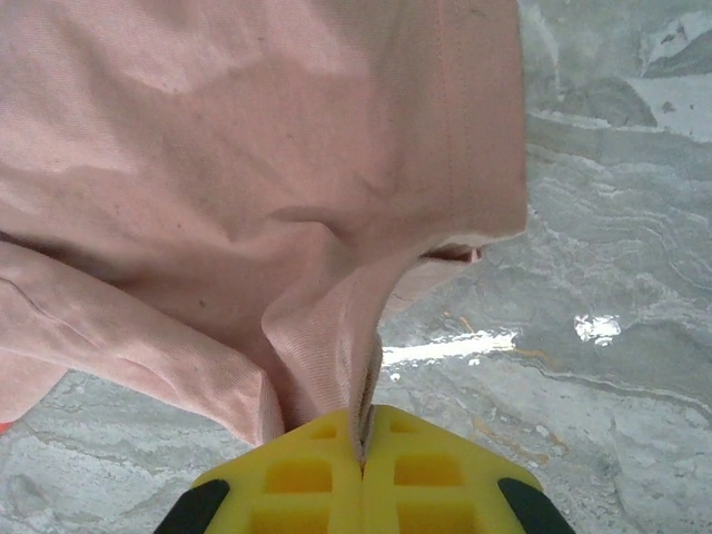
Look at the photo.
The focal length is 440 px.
Which is at a greater distance from the camera, pixel x=405, y=157 or pixel x=116, y=448?
Pixel x=116, y=448.
How far is pixel x=326, y=195 located from pixel x=572, y=52, in m?
About 0.096 meters.
Distance, pixel x=200, y=77 to pixel x=381, y=180, in m?
About 0.079 meters.
Is the separation between pixel x=82, y=208 and the camera under 0.29 meters? (yes/no)
Yes.
camera to pixel x=200, y=77 distance pls
[m]
About 0.164 meters.
Tell me the distance from the camera to pixel x=381, y=180. [m]
About 0.163 meters.
